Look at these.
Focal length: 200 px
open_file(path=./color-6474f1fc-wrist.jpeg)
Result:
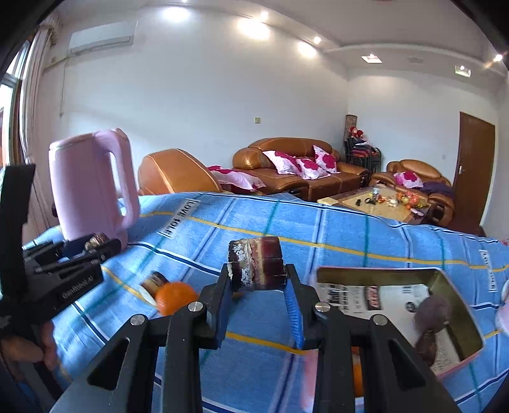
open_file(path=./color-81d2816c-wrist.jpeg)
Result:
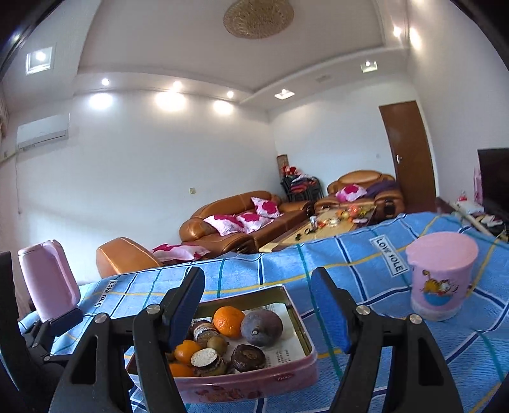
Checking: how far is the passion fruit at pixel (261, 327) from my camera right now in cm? about 18.9 cm
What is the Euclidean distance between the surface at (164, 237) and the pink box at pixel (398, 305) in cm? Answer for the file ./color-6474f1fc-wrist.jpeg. about 36.3 cm
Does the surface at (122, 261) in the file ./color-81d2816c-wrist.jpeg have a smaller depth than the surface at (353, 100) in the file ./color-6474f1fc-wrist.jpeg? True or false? true
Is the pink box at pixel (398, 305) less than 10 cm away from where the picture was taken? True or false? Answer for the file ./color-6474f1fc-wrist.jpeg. false
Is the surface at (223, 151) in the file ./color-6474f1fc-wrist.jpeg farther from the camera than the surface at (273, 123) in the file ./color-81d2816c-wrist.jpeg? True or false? false
